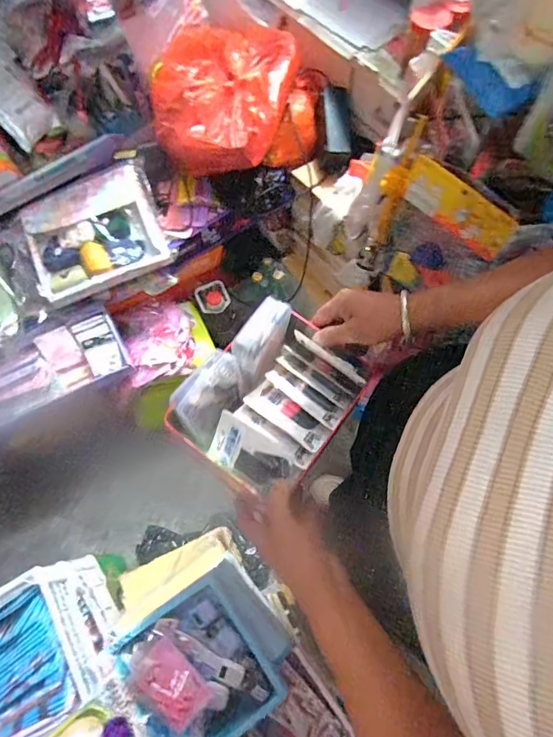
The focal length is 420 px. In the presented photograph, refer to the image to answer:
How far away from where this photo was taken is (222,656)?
62.3cm

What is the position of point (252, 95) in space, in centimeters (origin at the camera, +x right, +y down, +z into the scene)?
(-4.9, -55.5, 86.2)

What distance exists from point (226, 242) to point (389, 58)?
0.54m

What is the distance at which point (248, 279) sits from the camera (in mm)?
1237

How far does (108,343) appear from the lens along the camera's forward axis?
100.8cm

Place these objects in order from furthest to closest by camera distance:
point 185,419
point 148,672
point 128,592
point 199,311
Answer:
1. point 199,311
2. point 128,592
3. point 148,672
4. point 185,419

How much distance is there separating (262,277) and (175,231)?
29.7cm

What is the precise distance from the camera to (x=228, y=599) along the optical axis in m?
0.65

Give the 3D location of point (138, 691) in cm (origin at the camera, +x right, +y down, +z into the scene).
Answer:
(-19.0, 44.6, 58.4)

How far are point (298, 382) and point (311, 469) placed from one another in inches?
4.08

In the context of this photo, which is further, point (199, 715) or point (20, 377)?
point (20, 377)

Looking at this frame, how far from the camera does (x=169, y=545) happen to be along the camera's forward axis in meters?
1.15

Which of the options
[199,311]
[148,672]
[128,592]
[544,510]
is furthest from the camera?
[199,311]

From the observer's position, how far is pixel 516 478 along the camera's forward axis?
18.7 centimetres

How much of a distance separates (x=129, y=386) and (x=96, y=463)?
0.986ft

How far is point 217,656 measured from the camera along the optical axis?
0.63 m

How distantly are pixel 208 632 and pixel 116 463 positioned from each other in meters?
0.69

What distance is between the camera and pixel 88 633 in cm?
80.2

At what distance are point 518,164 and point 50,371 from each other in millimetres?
984

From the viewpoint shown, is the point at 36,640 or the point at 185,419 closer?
the point at 185,419

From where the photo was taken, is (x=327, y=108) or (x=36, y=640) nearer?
(x=36, y=640)

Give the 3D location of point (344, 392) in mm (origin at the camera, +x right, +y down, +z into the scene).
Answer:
(79, 28, 492)

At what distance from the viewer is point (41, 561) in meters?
1.15
